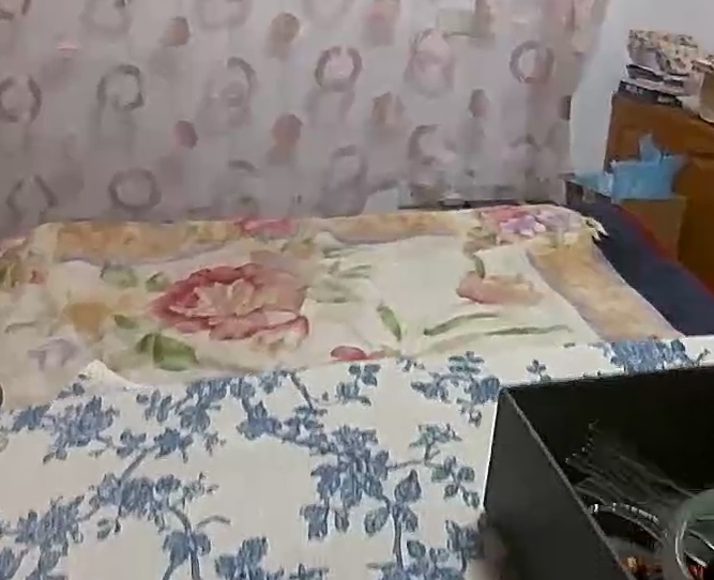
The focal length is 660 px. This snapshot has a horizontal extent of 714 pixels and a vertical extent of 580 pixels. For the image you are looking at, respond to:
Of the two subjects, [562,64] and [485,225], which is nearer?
[485,225]

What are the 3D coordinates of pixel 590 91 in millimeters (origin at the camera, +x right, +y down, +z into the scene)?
(788, -739, 2169)

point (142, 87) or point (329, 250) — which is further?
point (142, 87)

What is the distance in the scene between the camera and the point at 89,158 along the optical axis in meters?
1.901

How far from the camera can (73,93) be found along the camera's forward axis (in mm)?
1810

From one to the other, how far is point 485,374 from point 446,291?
782 mm

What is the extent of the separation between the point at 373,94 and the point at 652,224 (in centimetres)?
93.5

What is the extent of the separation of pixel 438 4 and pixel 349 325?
54.34 inches

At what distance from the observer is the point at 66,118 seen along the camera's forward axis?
183.4 centimetres

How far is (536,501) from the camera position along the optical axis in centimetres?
19.2

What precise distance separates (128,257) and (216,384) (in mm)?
993

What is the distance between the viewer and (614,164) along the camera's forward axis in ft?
5.980

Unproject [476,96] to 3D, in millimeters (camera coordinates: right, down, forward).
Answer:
(370, -646, 2077)

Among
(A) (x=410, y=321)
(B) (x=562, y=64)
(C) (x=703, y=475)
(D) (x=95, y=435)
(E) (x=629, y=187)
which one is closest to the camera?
(C) (x=703, y=475)

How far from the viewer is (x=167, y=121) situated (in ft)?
6.308

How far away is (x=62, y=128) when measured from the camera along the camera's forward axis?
1842 mm

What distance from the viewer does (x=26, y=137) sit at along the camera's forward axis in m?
1.819

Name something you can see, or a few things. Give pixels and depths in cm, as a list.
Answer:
- blue floral cloth (261, 540): 22.9 cm
- flowered cover (272, 294): 109.4 cm
